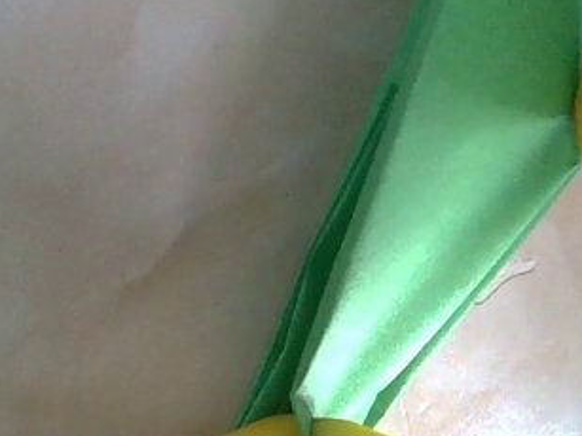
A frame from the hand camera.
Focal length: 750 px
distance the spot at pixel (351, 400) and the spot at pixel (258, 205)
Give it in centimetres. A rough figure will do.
3 centimetres
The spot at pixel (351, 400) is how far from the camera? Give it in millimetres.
98 millimetres
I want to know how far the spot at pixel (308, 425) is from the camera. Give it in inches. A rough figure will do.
3 inches
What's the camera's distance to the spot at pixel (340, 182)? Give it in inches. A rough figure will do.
4 inches
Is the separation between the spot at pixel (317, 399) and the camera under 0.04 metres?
No
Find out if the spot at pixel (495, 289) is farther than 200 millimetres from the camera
No
